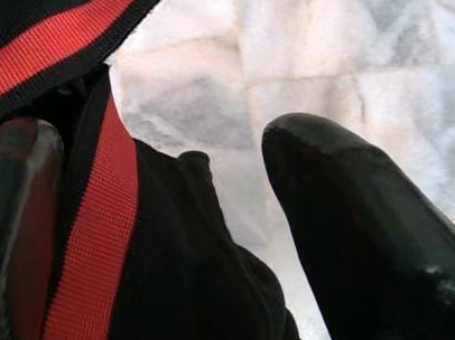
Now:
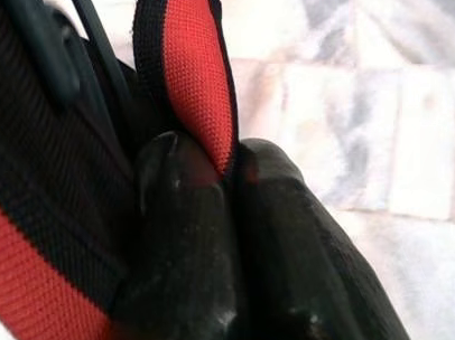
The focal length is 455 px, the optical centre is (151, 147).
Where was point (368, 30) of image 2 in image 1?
[445, 22]
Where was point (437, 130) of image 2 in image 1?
out of view
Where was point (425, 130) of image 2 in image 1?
out of view
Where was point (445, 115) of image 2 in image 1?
out of view
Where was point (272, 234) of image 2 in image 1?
on the gripper
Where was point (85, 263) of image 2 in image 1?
on the gripper
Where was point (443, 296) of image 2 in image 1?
out of view
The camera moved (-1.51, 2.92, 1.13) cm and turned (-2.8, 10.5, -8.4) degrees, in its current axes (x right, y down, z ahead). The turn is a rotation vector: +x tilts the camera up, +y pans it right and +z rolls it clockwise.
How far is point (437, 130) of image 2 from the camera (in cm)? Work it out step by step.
Match in image 1: out of view, so can't triangulate
Depth by eye ≈ 82.3 cm
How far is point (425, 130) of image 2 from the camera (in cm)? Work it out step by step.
Match in image 1: out of view, so can't triangulate
Depth by eye ≈ 82.2 cm
